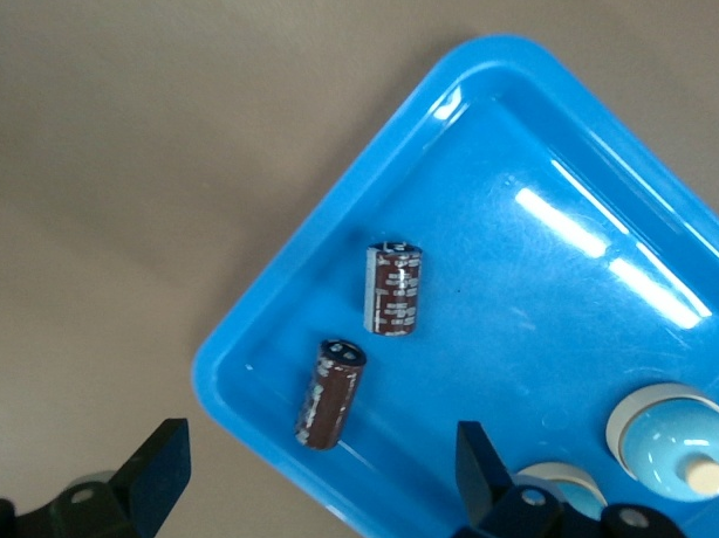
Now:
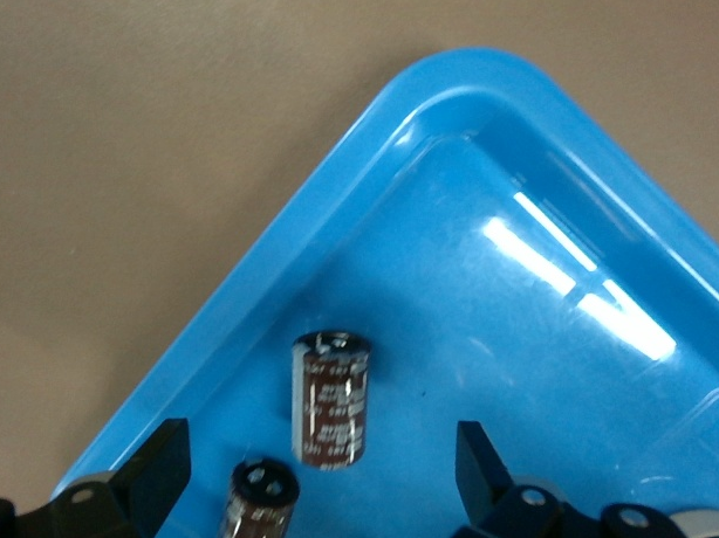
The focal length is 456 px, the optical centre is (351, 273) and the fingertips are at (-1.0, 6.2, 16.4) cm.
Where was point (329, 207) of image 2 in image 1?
[396, 149]
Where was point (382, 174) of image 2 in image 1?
[433, 126]
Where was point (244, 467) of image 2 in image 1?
[327, 342]
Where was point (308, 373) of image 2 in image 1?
[379, 265]
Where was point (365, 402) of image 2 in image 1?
[417, 291]
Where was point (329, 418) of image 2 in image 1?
[393, 297]
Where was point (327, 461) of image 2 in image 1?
[390, 330]
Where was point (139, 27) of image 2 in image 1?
[260, 21]
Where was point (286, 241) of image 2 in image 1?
[359, 179]
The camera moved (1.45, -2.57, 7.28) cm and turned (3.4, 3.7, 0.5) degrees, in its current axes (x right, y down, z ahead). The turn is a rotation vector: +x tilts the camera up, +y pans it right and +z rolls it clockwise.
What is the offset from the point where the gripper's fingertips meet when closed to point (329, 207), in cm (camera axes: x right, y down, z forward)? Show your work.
In image 1: (396, 149)
Lens distortion: small
With the camera's turn undone = (396, 149) rotated by (-3.4, -3.7, -0.5) degrees = (365, 178)
Parallax in x = 365 - 329 = 36 px
Pixels from centre = 365 - 351 = 14 px
Depth = (focal length · move right - pixels from centre · move ahead) / parallax = (456 · 1.45 - 14 · 7.28) / 36 = (661.2 - 101.92) / 36 = 559.28 / 36 = 15.5 cm
Right of the camera = (x - centre x) · depth / focal length = (329 - 351) · 15.5 / 456 = -0.7 cm
Down from the camera = (y - centre y) · depth / focal length = (207 - 273) · 15.5 / 456 = -2.2 cm
Offset = (right, down, depth) - fingertips = (-0.7, -2.2, 15.5) - (-1.0, 6.2, 16.4) = (0.3, -8.4, -0.9) cm
Between the fingers? no
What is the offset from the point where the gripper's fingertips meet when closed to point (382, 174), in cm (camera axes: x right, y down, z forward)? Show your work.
In image 1: (433, 126)
Lens distortion: small
With the camera's turn undone = (433, 126) rotated by (-3.4, -3.7, -0.5) degrees = (401, 156)
Parallax in x = 401 - 382 = 19 px
Pixels from centre = 401 - 351 = 50 px
Depth = (focal length · move right - pixels from centre · move ahead) / parallax = (456 · 1.45 - 50 · 7.28) / 19 = (661.2 - 364) / 19 = 297.2 / 19 = 15.6 cm
Right of the camera = (x - centre x) · depth / focal length = (382 - 351) · 15.6 / 456 = 1.1 cm
Down from the camera = (y - centre y) · depth / focal length = (174 - 273) · 15.6 / 456 = -3.4 cm
Offset = (right, down, depth) - fingertips = (1.1, -3.4, 15.6) - (-1.0, 6.2, 16.4) = (2.1, -9.6, -0.8) cm
Between the fingers? no
